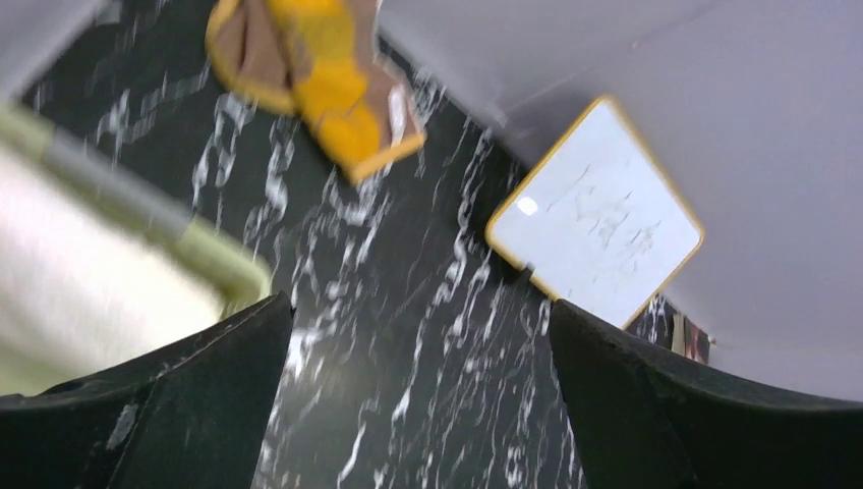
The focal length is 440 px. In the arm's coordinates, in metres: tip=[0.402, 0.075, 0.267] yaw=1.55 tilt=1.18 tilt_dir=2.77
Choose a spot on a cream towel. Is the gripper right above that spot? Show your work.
Cream towel: pixel (100, 301)
Going straight down, the gripper lands at: (215, 316)
Gap right in the image ≈ -0.079 m
Gap up in the image ≈ 0.005 m
Image right, in the arm's axes = (cos(yaw), sin(yaw)) = (cos(1.55), sin(1.55)) = (0.021, 1.000)
Image up, in the arm's axes = (-sin(yaw), cos(yaw)) = (-1.000, 0.021)
Move = gap right * image right + gap up * image up = -0.079 * (0.021, 1.000) + 0.005 * (-1.000, 0.021) = (-0.007, -0.079) m
New position = tip + move = (0.402, 0.075) + (-0.007, -0.079) = (0.395, -0.004) m
Distance to move = sqrt((-0.007)^2 + (-0.079)^2) = 0.079 m
Lined up (within 0.02 m)? 0.079 >= 0.02, so no
